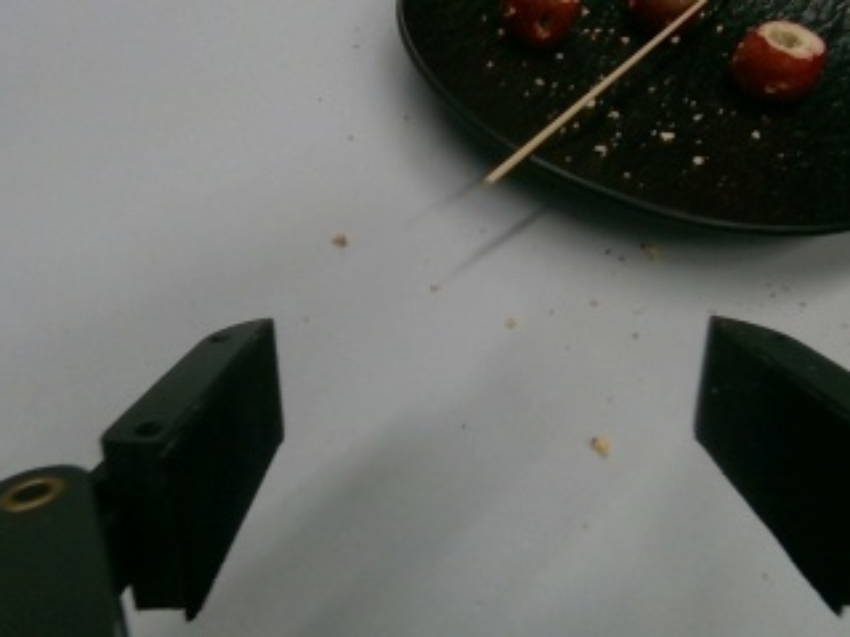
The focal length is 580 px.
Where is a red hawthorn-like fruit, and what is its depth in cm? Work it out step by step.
Position in the image: (779, 51)
Opposite edges: (742, 43), (816, 80)
Size in the image = sqrt((816 - 742)^2 + (80 - 43)^2) = 83 px
Actual size ≈ 3.0 cm
Depth = focal length * actual size / size in the image = 580 * 3.0 / 83 = 21.0 cm
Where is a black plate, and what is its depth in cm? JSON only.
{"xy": [822, 165], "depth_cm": 19.6}
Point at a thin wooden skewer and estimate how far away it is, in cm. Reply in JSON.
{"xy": [519, 157], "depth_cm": 16.3}
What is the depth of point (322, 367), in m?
0.15
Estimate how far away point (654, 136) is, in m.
0.20
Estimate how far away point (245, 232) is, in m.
0.17
